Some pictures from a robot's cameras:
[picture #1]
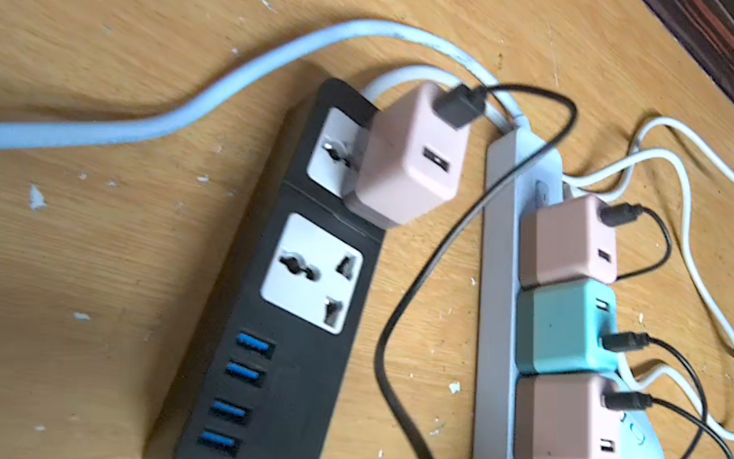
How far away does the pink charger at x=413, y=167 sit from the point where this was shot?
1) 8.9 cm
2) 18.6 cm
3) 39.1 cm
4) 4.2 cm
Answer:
2)
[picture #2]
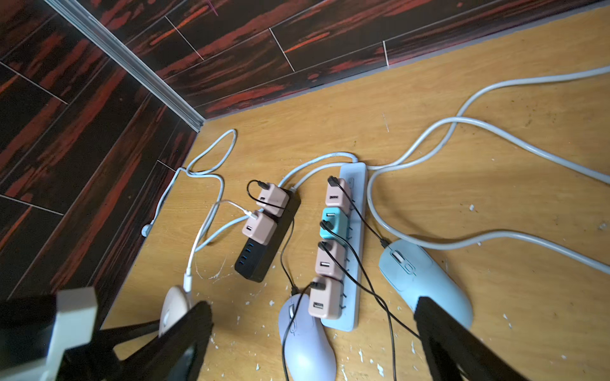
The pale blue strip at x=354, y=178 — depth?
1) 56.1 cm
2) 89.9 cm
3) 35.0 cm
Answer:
3)
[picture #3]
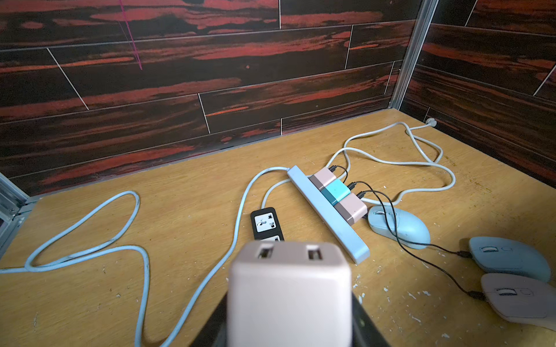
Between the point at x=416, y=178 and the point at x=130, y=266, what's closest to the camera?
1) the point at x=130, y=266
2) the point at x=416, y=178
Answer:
1)
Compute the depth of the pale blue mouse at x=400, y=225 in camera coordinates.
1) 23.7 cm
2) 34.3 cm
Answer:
2)
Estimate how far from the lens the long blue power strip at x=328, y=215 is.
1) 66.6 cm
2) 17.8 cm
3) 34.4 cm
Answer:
3)
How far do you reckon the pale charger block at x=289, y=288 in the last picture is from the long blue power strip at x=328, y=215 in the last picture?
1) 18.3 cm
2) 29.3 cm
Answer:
2)
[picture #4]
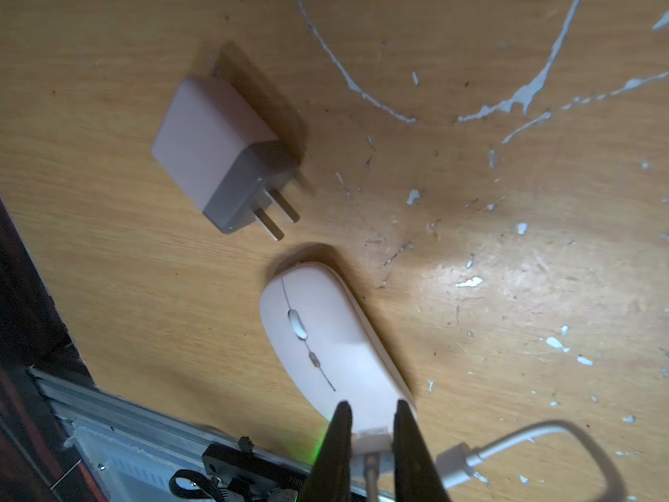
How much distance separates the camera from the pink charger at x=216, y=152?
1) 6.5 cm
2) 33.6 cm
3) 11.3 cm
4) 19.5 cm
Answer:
3)
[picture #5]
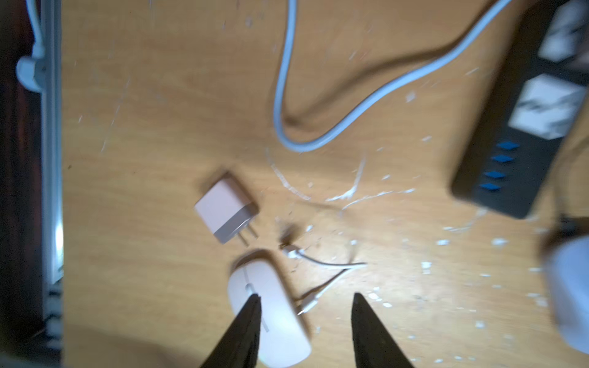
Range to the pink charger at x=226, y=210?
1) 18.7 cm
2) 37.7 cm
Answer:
1)
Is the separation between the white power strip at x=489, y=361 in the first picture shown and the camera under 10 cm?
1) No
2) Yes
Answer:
1)
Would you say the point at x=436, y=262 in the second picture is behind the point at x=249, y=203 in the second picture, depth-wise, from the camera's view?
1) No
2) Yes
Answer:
1)
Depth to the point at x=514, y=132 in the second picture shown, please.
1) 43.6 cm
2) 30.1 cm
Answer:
2)
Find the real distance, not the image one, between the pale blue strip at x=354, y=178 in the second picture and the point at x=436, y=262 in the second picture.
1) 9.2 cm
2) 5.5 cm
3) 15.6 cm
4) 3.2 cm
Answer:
3)
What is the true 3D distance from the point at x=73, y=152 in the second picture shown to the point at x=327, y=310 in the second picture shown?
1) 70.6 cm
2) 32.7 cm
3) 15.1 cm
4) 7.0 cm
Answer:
1)
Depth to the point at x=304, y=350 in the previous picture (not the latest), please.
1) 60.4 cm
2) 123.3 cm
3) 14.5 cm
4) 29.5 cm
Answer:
3)
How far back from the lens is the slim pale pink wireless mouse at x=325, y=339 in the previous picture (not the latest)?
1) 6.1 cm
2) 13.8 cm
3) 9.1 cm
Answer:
2)
